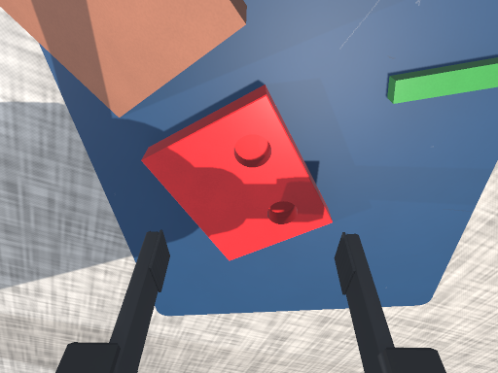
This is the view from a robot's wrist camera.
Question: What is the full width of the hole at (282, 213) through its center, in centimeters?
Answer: 1.7

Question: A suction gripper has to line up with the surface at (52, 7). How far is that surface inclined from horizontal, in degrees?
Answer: 32

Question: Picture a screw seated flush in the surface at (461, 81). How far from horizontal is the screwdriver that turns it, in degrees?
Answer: 90

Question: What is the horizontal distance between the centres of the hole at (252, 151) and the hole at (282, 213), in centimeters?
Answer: 4.3

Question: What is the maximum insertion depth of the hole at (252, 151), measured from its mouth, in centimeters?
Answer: 0.7

